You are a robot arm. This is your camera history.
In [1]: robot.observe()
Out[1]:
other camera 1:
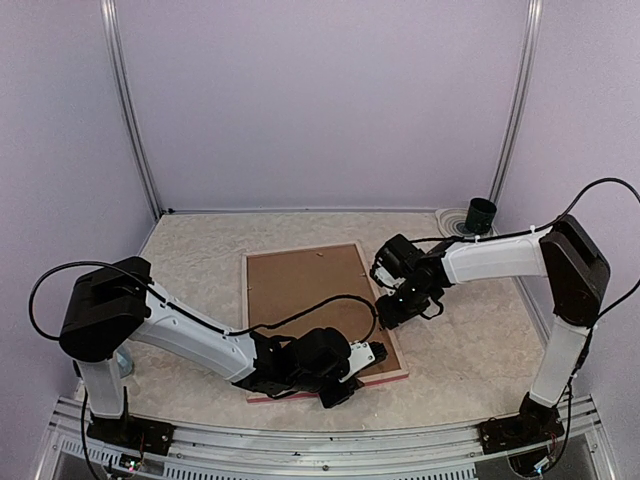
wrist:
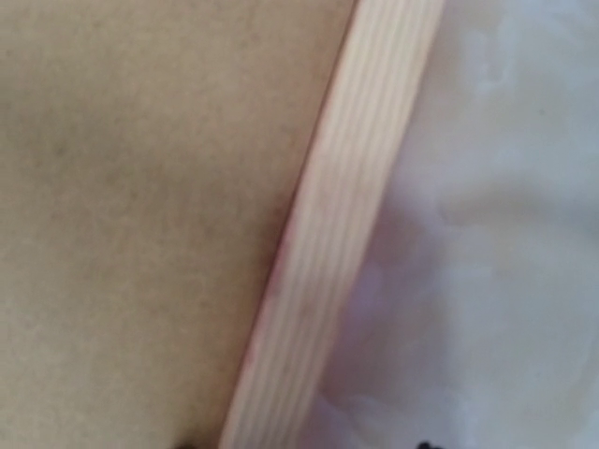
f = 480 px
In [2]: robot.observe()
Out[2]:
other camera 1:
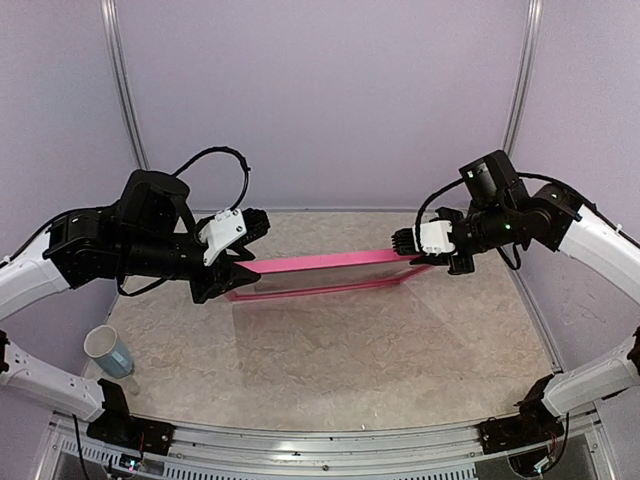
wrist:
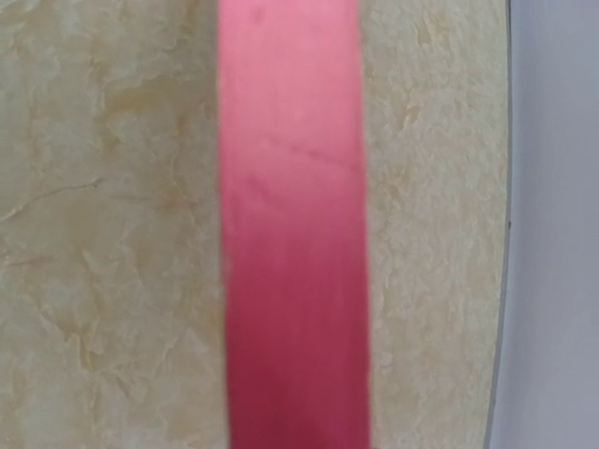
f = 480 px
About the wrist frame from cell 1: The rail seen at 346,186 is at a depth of 90 mm.
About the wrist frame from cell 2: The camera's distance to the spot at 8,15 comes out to 281 mm.
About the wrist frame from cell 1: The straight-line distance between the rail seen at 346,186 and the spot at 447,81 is 31 mm.
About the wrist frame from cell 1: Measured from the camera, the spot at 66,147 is 95 mm away.
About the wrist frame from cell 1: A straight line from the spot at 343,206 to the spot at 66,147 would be 59 mm long.
